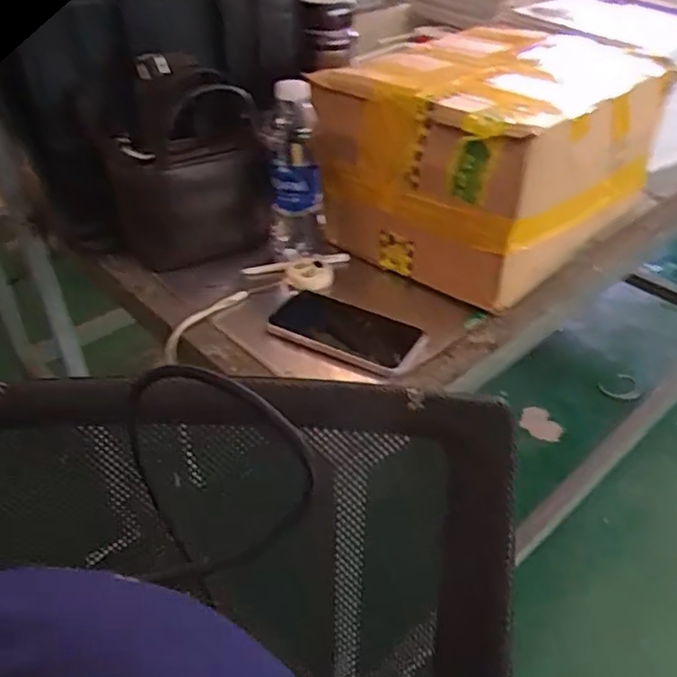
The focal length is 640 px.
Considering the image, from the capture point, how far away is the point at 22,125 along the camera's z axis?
0.778m

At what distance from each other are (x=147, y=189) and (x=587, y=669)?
1104 mm

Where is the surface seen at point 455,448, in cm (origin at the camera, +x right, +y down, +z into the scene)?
(6.3, 5.9, 34.4)

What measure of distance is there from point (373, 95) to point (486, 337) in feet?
0.962

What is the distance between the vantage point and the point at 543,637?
1.196 metres

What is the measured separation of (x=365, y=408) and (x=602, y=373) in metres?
1.494

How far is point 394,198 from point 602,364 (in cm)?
115.0

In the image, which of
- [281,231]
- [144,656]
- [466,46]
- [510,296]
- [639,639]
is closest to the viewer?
[144,656]

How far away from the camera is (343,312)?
709 millimetres

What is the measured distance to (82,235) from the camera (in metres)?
0.848

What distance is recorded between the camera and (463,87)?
0.717 meters

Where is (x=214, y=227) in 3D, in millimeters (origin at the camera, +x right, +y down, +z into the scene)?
(-153, -136, 786)

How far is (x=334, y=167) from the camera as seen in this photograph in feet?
2.432

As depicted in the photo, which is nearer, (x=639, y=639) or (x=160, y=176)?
(x=160, y=176)

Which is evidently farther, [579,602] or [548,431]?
[548,431]

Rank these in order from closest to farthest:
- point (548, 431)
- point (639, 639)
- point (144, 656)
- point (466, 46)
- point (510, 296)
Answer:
point (144, 656), point (510, 296), point (466, 46), point (639, 639), point (548, 431)

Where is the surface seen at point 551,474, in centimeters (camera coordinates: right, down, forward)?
(49.7, 31.7, 149.0)

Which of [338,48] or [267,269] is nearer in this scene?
[267,269]

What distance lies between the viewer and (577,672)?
1152 millimetres

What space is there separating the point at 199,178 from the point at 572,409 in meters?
1.329

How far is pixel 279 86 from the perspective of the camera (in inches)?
27.60

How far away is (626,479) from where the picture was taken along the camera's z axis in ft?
4.628

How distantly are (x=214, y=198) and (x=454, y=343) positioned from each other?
335 mm
